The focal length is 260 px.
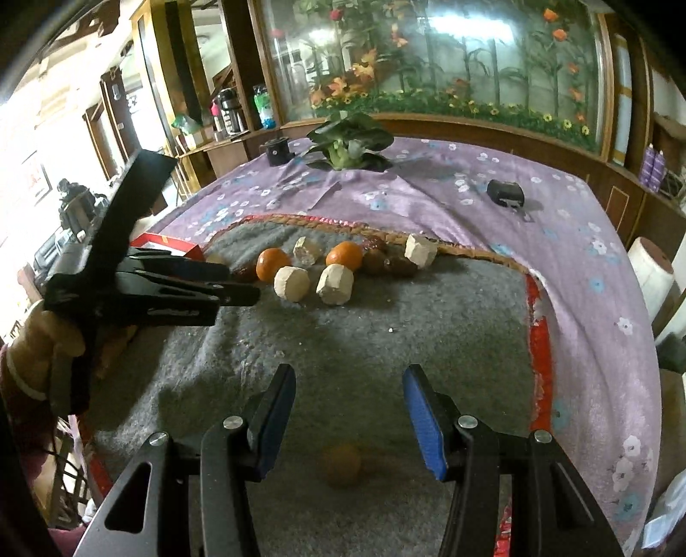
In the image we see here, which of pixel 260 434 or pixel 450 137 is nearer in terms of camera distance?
pixel 260 434

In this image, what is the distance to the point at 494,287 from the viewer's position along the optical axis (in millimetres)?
206

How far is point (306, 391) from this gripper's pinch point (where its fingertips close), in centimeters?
5.7

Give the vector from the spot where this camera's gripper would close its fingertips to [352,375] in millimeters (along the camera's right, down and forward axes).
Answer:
(3, 12, 48)

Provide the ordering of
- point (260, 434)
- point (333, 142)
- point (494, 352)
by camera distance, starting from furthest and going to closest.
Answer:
point (333, 142)
point (494, 352)
point (260, 434)

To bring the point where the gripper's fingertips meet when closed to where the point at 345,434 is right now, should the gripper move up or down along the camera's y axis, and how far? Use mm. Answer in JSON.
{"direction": "down", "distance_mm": 43}

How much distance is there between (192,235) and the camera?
0.384 m

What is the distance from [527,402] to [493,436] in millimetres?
108

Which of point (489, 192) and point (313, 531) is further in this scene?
point (489, 192)

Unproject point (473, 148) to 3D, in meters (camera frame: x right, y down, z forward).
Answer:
(0.303, -0.374, 0.496)

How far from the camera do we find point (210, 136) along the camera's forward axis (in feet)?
5.259

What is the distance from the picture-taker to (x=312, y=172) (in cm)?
48.1

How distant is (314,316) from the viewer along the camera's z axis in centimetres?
21.9

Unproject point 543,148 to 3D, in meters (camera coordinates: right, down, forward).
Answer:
(0.917, -0.726, 0.801)

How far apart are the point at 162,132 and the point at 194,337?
8.181 feet

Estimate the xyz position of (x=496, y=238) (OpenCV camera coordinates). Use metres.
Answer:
(0.175, -0.078, 0.265)

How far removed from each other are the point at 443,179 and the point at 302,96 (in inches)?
53.51

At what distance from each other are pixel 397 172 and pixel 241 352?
0.391m

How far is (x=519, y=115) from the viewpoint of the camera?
793 millimetres

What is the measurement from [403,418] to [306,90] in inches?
65.97

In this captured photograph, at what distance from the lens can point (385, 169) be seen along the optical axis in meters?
0.429

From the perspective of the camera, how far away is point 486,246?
252 mm

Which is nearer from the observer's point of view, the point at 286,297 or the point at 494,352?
the point at 494,352

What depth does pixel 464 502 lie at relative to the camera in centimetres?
4.4

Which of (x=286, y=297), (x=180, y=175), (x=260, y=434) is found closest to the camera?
(x=260, y=434)

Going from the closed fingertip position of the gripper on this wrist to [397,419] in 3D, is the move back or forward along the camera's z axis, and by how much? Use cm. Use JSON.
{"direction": "forward", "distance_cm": 2.2}

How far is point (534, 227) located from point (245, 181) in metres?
0.567
